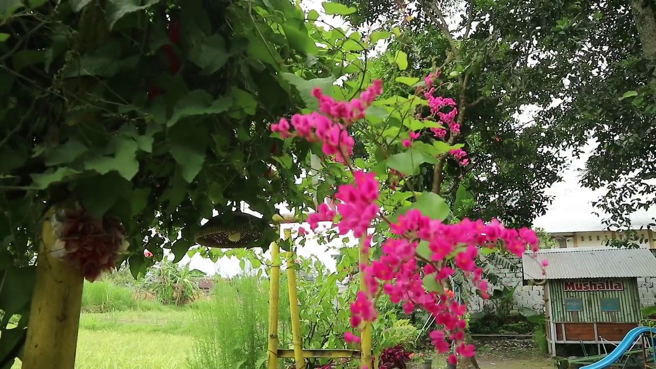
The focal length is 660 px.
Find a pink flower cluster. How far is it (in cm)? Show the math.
Pixel: (411, 232)
Endpoints: (315, 93), (472, 354)
Apparent span = sqrt((472 - 315)^2 + (354 - 93)^2) = 305 px
Actual span: about 59.1 cm
Distance = focal length * actual span / apparent span = 660 * 59.1 / 305 = 127.9 cm
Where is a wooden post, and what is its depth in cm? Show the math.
Pixel: (54, 310)
Endpoints: (48, 220), (51, 367)
Apparent span = sqrt((51 - 48)^2 + (367 - 220)^2) = 147 px
Actual span: about 32.6 cm
Distance = focal length * actual span / apparent span = 660 * 32.6 / 147 = 146.4 cm
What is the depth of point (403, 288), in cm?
128.5
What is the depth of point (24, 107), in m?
1.46
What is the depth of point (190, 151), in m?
1.38
